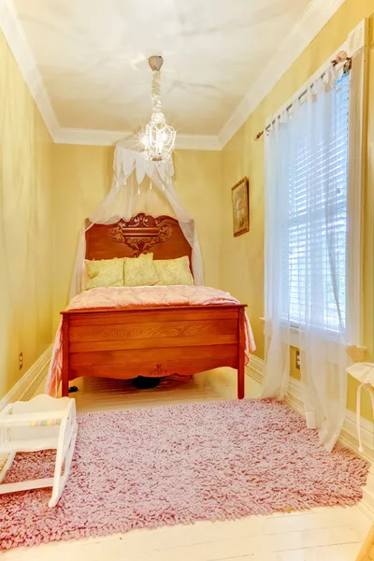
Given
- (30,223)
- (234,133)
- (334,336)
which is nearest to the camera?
(334,336)

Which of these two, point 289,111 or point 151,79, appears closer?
point 289,111

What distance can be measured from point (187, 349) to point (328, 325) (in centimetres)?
102

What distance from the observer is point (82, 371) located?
2398 millimetres

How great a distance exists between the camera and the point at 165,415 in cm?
230

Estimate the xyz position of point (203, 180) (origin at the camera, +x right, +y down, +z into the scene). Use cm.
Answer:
(22, -133, 461)

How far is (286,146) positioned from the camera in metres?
2.45

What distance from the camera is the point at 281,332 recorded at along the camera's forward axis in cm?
248

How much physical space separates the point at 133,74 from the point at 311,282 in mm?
2353

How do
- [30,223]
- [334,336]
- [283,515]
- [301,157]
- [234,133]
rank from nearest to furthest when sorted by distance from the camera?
[283,515]
[334,336]
[301,157]
[30,223]
[234,133]

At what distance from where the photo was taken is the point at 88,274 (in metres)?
3.98

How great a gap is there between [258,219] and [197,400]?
179 cm

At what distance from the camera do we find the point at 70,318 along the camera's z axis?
2389 mm

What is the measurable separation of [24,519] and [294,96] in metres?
2.76

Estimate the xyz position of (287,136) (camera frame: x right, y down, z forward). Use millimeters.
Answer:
(713, -1025, 2445)

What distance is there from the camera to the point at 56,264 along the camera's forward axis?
4.25m

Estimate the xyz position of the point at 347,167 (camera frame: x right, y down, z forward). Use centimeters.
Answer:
(87, -61, 187)

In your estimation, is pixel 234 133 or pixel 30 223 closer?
pixel 30 223

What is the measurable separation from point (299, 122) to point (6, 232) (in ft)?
6.99

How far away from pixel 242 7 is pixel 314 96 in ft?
2.59

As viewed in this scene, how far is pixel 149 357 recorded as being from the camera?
2492 mm

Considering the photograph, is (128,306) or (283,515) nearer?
(283,515)

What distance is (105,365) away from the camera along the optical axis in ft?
7.96
